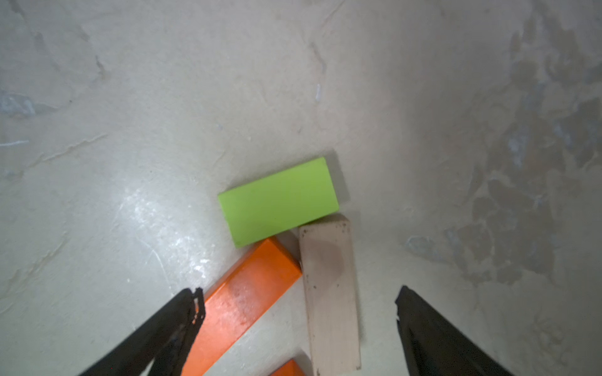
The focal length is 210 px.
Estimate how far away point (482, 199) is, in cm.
14.2
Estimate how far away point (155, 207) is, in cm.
12.2
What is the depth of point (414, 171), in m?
0.14
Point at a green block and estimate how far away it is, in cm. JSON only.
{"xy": [274, 204], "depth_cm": 11.5}
